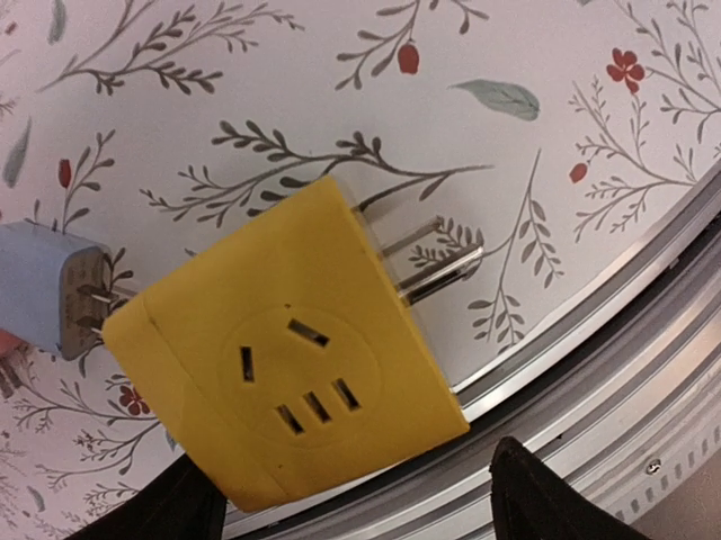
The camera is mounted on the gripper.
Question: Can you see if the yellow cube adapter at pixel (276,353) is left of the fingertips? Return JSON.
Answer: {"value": true}

